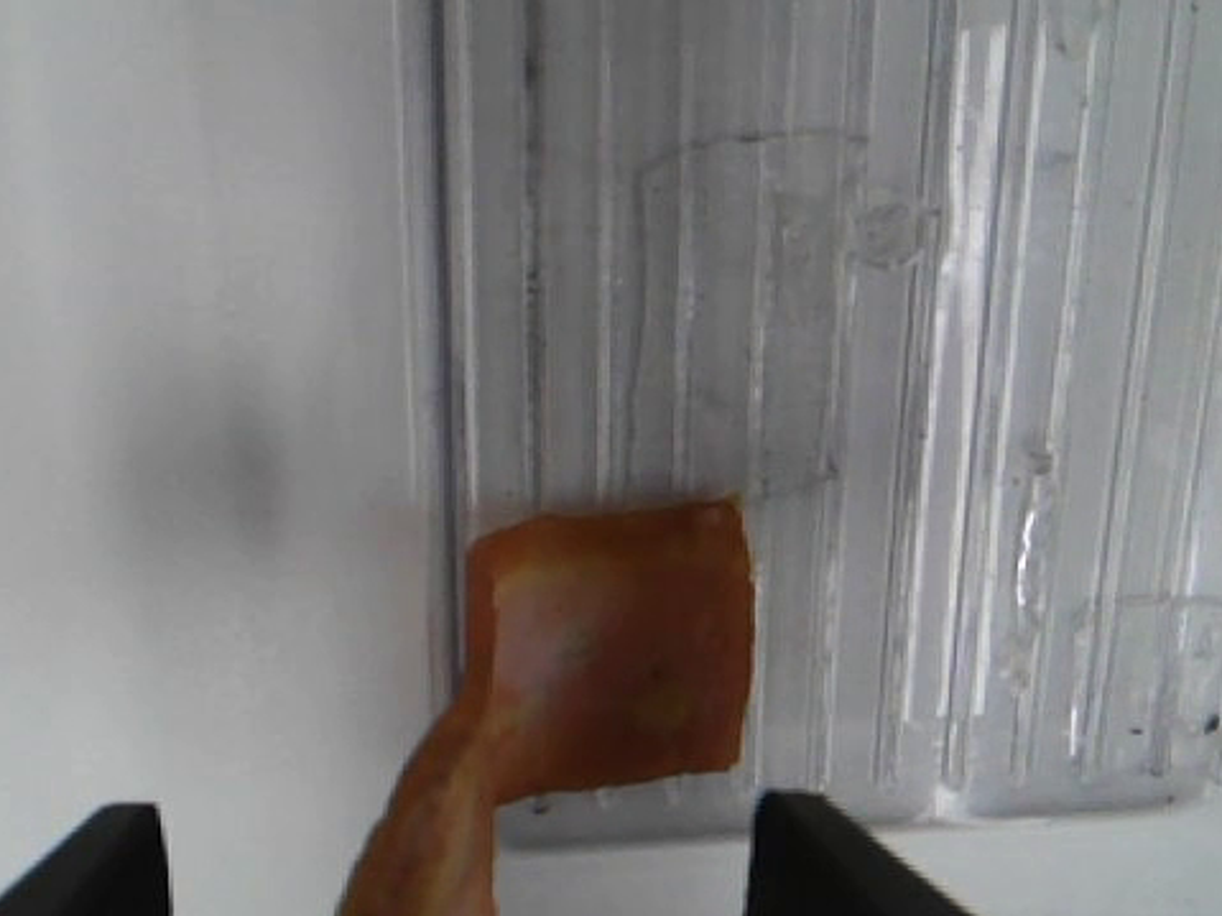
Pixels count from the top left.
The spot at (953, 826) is 0mm above the table.
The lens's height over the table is 177mm.
